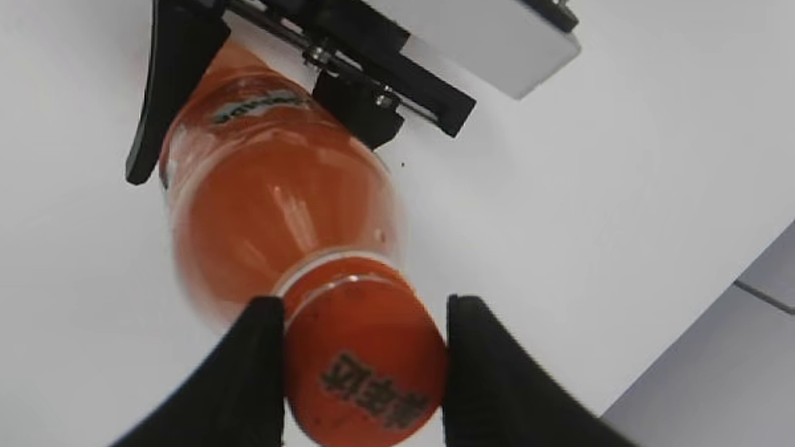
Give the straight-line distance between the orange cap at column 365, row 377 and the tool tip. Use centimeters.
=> around 1.4 cm
